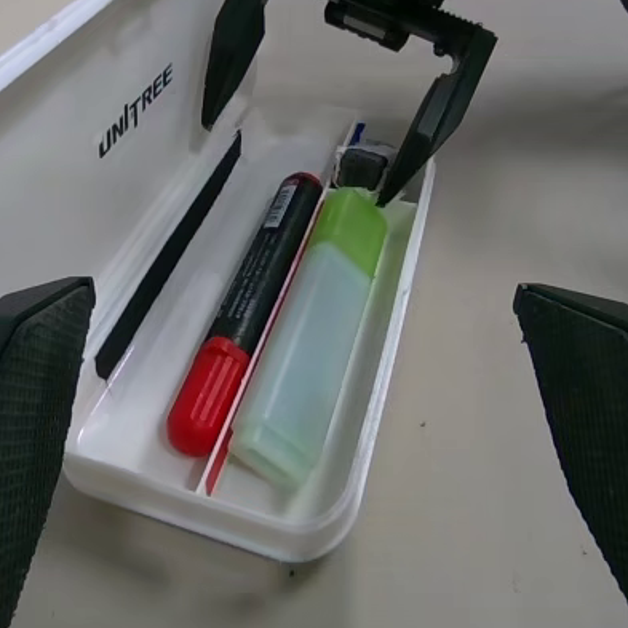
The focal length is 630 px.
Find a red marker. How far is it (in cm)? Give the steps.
Position in the image: (251, 309)
Endpoints: (223, 303), (267, 322)
Span in the image = sqrt((267 - 223)^2 + (322 - 303)^2) = 48 px
Real span: about 1.5 cm
Distance = focal length * real span / span in the image = 630 * 1.5 / 48 = 19.7 cm
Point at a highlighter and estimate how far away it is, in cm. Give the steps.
Position in the image: (318, 341)
Endpoints: (277, 320), (351, 351)
Span in the image = sqrt((351 - 277)^2 + (351 - 320)^2) = 80 px
Real span: about 2.5 cm
Distance = focal length * real span / span in the image = 630 * 2.5 / 80 = 19.7 cm
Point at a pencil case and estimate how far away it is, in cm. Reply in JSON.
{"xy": [43, 149], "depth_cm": 15.7}
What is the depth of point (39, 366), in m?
0.08
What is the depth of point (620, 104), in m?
0.31
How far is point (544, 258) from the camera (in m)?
0.23
